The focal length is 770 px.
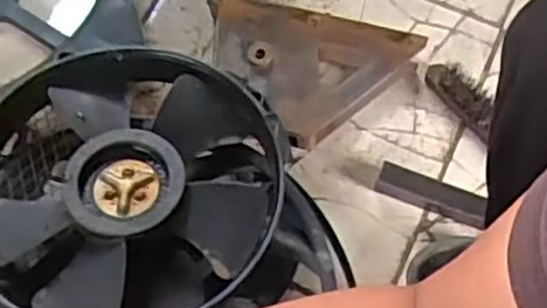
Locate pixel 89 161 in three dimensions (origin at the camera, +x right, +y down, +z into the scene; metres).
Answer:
(-0.175, 0.007, 0.745)

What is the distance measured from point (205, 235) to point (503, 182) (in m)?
0.370

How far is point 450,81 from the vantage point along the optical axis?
0.846 metres

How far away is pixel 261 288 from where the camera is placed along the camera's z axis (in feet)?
2.581

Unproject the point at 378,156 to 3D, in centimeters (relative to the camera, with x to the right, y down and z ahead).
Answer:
(11.8, 0.3, 85.9)

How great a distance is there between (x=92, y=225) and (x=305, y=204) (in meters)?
0.212

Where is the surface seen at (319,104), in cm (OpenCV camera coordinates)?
(5.0, -5.2, 81.9)

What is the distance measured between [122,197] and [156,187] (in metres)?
0.033

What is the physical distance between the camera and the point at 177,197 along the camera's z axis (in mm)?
718

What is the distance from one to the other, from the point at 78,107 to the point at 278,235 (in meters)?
0.239

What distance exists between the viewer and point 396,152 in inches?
33.92

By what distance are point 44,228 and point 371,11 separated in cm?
46.2

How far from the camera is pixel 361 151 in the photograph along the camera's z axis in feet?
2.829

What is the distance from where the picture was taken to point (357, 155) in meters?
0.861

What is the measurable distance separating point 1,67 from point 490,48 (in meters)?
0.567

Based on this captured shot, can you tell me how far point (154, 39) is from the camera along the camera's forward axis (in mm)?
933

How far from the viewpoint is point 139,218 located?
719mm

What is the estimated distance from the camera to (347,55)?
0.857 metres

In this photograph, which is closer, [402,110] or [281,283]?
[281,283]
